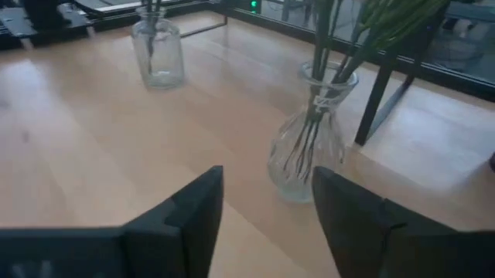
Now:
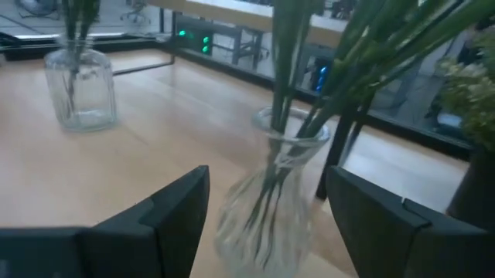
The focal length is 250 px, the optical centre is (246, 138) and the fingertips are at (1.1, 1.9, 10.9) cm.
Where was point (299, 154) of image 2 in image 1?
[334, 96]
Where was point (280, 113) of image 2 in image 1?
[319, 64]
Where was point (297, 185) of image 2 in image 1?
[331, 122]
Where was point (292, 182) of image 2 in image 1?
[327, 119]
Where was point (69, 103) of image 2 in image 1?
[149, 65]
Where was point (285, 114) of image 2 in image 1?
[323, 65]
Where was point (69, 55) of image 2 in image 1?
[148, 26]
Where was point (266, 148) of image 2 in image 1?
[308, 94]
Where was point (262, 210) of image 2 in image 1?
[304, 142]
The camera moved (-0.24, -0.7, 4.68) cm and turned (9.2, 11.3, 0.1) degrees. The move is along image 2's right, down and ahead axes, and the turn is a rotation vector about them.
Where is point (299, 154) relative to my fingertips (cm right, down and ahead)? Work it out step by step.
Same point in image 1: (334, 96)
Lens distortion: small
With the camera's turn undone = (334, 96) rotated by (-9.2, -11.3, -0.1) degrees = (281, 138)
Disparity in x = 281 - 299 = -18 px
Pixels from centre = 281 - 246 = 35 px
Depth = (focal length * move right - pixels from centre * move ahead) / disparity = (250 * (-0.24) - 35 * 4.68) / (-18) = (-60 - 163.8) / (-18) = -223.8 / (-18) = 12.4 cm
Right of the camera = (x - centre x) * depth / focal length = (299 - 246) * 12.4 / 250 = 2.6 cm
Down from the camera = (y - centre y) * depth / focal length = (154 - 138) * 12.4 / 250 = 0.8 cm
Offset = (right, down, depth) - fingertips = (2.6, 0.8, 12.4) - (1.1, 1.9, 10.9) = (1.5, -1.1, 1.5) cm
Between the fingers? no
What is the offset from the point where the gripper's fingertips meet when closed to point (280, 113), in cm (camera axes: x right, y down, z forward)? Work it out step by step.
Same point in image 1: (319, 64)
Lens distortion: small
With the camera's turn undone = (319, 64) rotated by (-9.2, -11.3, -0.1) degrees = (266, 108)
Disparity in x = 266 - 280 = -14 px
Pixels from centre = 266 - 246 = 20 px
Depth = (focal length * move right - pixels from centre * move ahead) / disparity = (250 * (-0.24) - 20 * 4.68) / (-14) = (-60 - 93.6) / (-14) = -153.6 / (-14) = 11.0 cm
Right of the camera = (x - centre x) * depth / focal length = (280 - 246) * 11.0 / 250 = 1.5 cm
Down from the camera = (y - centre y) * depth / focal length = (113 - 138) * 11.0 / 250 = -1.1 cm
Offset = (right, down, depth) - fingertips = (1.5, -1.1, 11.0) - (1.1, 1.9, 10.9) = (0.4, -3.0, 0.1) cm
Between the fingers? no
